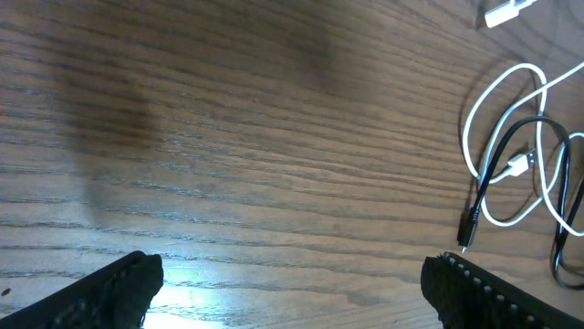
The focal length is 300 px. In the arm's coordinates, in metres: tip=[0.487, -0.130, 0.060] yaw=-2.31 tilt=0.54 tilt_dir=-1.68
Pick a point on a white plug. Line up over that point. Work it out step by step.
White plug: at (497, 15)
Going straight down, the gripper lands at: (237, 212)
Gap right in the picture ≈ 0.176 m
Gap up in the picture ≈ 0.119 m
Picture right, in the arm's axes = (cos(yaw), sin(yaw)) = (cos(-2.31), sin(-2.31)) = (-0.674, -0.739)
Picture up, in the arm's axes = (-sin(yaw), cos(yaw)) = (0.739, -0.674)
Move = gap right × picture right + gap up × picture up = 0.176 × (-0.674, -0.739) + 0.119 × (0.739, -0.674) = (-0.031, -0.210) m
Target = tip + move = (0.487, -0.130) + (-0.031, -0.210) = (0.456, -0.340) m
Length of the move = √((-0.031)² + (-0.210)²) = 0.212 m
Lined up before moving (within 0.02 m)? 0.212 ≥ 0.02, so no
